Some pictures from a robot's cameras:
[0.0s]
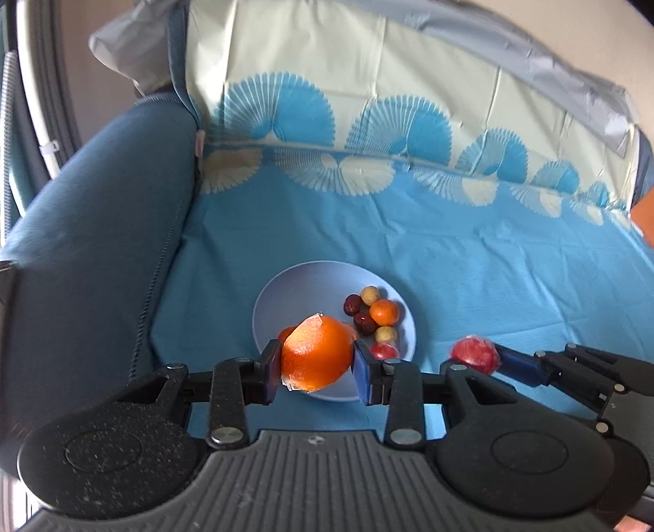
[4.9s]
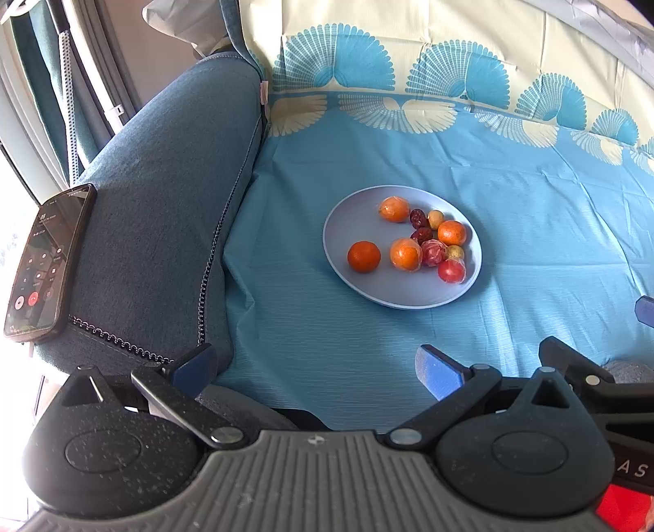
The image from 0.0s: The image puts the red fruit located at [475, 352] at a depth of 16.4 cm.
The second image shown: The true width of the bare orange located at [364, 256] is 3.9 cm.
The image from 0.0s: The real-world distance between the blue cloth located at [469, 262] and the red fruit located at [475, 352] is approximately 37.6 cm.
